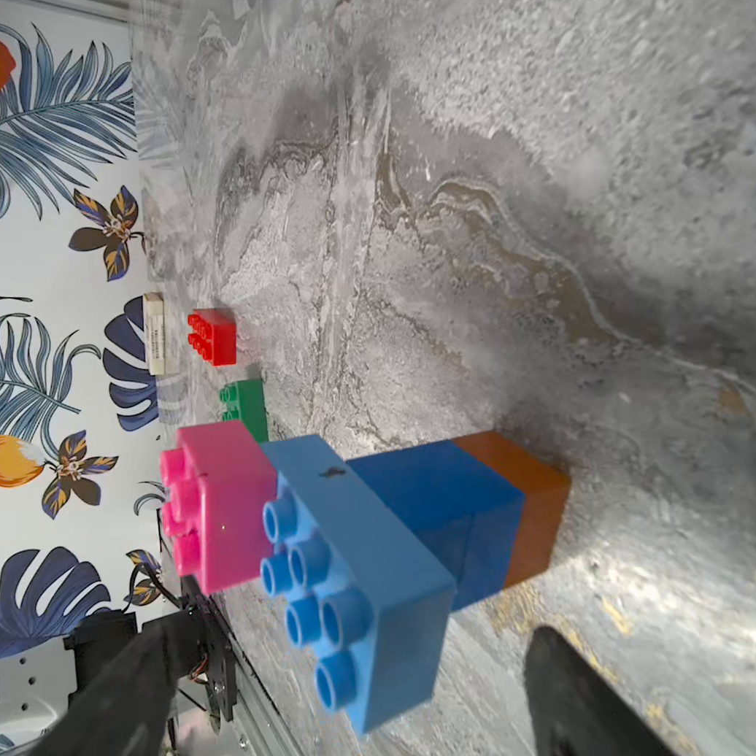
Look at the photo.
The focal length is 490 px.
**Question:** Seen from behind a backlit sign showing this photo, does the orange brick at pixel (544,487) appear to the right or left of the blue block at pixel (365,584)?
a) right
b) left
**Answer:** b)

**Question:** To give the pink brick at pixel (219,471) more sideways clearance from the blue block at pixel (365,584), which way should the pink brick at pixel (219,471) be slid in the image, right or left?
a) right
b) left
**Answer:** b)

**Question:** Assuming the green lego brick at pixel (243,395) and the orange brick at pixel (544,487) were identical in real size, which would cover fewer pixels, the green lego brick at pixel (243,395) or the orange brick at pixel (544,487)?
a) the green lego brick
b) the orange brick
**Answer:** a)

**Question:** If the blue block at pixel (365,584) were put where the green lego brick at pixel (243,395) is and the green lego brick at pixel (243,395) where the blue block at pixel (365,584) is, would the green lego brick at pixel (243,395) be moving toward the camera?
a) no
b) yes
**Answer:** b)

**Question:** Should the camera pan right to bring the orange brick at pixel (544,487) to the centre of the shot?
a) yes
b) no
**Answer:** a)

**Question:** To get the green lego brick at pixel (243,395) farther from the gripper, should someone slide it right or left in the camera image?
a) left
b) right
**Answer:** a)

